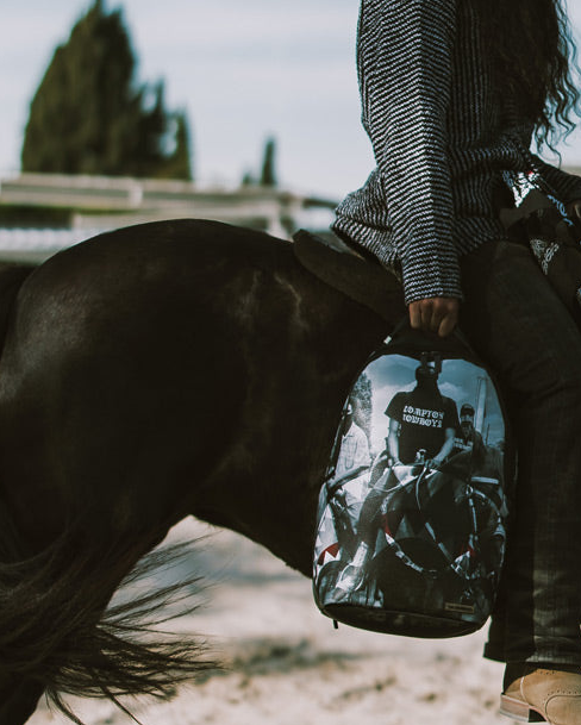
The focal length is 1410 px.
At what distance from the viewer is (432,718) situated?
5.67 m

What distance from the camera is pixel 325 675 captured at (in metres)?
6.37

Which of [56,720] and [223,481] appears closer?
[223,481]

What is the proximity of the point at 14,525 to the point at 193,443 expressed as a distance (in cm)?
46

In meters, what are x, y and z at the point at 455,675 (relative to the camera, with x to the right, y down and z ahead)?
(0.76, 1.44, 6.46)

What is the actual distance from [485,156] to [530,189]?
0.41 ft

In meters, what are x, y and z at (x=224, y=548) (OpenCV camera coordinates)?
(-0.48, 1.36, 10.34)

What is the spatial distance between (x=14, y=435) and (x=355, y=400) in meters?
0.79

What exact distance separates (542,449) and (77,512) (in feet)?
3.35

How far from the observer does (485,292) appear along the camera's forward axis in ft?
9.88

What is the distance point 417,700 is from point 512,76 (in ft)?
11.5

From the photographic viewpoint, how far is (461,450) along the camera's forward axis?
288 cm

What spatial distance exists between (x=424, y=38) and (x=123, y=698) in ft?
10.8

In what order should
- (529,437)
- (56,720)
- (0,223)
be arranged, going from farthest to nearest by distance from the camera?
1. (0,223)
2. (56,720)
3. (529,437)

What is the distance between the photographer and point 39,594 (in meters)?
3.07

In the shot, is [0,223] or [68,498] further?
[0,223]

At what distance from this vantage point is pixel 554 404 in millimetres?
2886

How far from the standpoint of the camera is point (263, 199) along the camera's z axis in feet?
62.6

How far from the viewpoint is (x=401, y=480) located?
2861 mm

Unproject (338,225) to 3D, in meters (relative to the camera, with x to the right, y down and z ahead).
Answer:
(0.11, -0.31, 3.19)

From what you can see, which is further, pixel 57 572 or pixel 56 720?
pixel 56 720

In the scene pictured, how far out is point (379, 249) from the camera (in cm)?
307

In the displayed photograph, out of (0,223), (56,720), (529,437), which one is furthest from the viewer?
(0,223)
